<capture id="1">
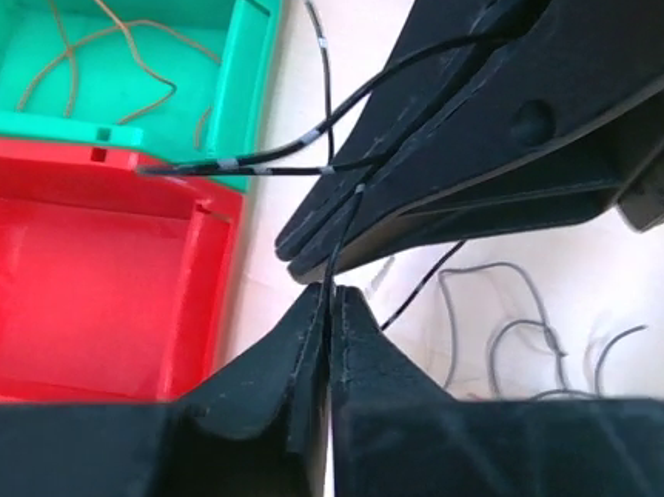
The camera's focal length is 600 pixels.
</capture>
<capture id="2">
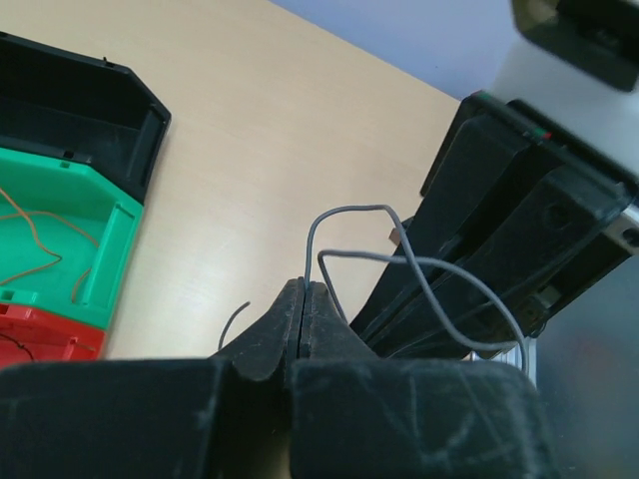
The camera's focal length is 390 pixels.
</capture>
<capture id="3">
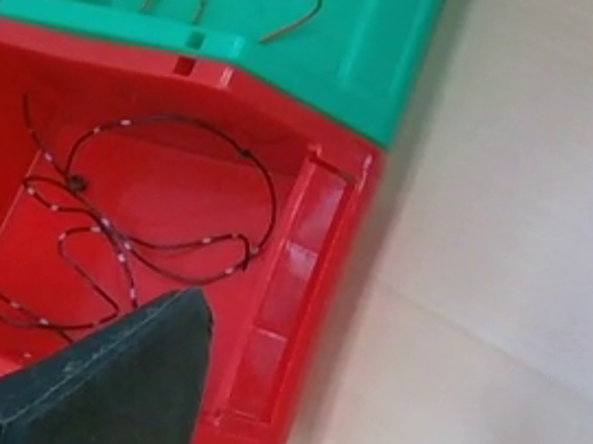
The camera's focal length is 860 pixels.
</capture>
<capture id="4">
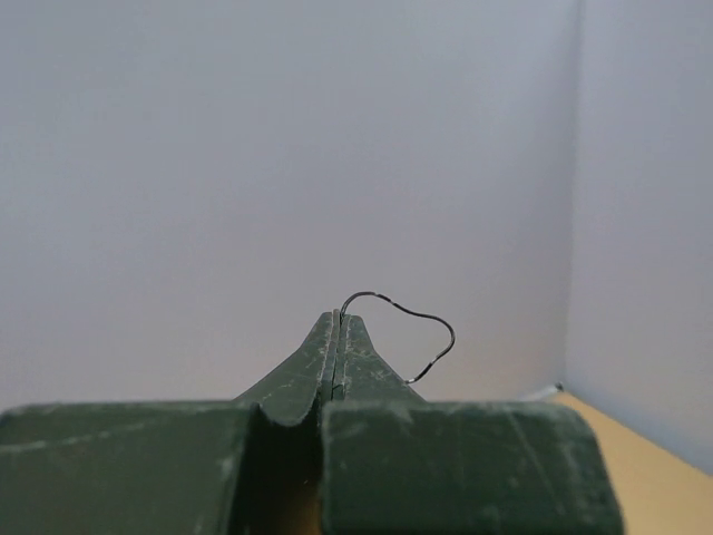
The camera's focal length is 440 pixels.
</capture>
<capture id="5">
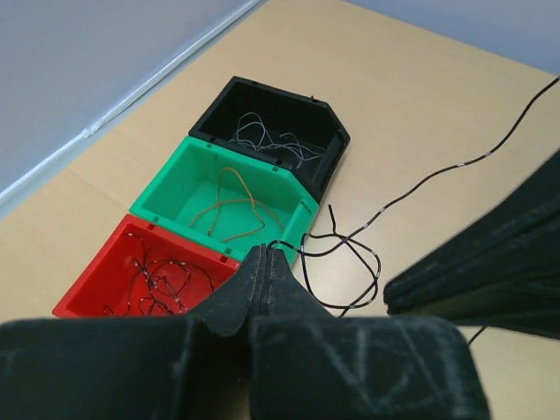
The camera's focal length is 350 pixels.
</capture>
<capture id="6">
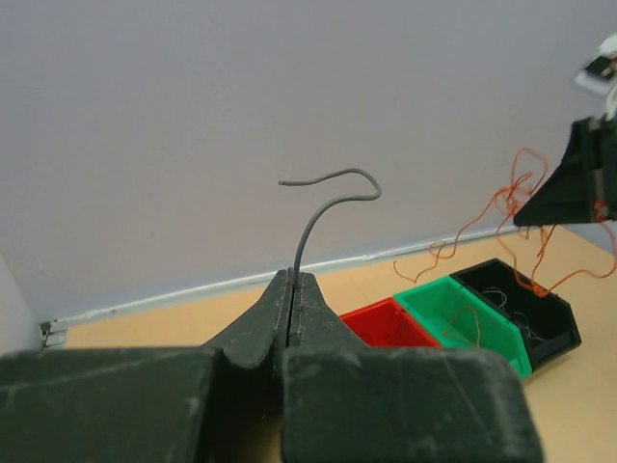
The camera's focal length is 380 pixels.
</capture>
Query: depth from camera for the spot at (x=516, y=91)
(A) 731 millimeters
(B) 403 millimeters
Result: A
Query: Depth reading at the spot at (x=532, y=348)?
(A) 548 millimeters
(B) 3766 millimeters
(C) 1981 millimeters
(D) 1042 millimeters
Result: A
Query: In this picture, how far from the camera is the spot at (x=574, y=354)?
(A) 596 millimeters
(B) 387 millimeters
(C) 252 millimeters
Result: A
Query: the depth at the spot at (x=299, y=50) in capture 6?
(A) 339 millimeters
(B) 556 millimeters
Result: B
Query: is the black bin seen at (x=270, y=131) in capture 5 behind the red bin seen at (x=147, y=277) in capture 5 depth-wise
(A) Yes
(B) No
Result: A
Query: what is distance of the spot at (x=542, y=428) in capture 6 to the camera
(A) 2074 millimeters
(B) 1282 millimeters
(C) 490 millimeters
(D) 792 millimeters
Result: C
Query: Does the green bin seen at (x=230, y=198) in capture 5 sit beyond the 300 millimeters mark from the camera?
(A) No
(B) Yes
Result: B
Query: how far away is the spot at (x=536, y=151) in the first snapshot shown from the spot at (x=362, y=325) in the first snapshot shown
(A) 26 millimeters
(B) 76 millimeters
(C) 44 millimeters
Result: C
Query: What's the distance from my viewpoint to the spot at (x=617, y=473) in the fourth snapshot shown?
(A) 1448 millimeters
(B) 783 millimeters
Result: B
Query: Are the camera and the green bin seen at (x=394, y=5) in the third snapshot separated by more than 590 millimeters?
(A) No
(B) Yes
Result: A
